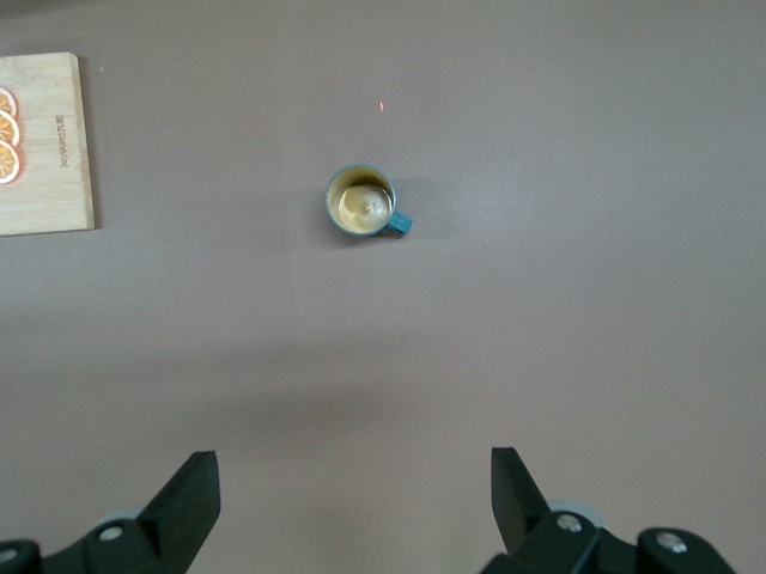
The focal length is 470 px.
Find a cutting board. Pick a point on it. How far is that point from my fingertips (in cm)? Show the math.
Where the fingertips would meet: pixel (355, 457), depth ≈ 16.4 cm
Cutting board: pixel (49, 197), depth ≈ 63.3 cm
Forward = object depth - fingertip depth = 63.3 - 16.4 = 46.9 cm
Right of the fingertips ≈ -45.3 cm
Down from the fingertips ≈ -18.6 cm
Straight-line distance = √(forward² + right² + down²) = √(46.9² + (-45.3)² + (-18.6)²) = 67.8 cm
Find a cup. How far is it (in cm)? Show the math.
Position in the image: (360, 197)
Edges: (343, 168), (378, 232)
Span in the image = √((378 - 343)² + (232 - 168)²) = 73 px
True span ≈ 9.7 cm
Depth = focal length × true span / span in the image = 470 × 9.7 / 73 = 62.5 cm
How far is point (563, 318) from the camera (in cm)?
62.6
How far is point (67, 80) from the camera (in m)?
0.63
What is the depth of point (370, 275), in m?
0.64
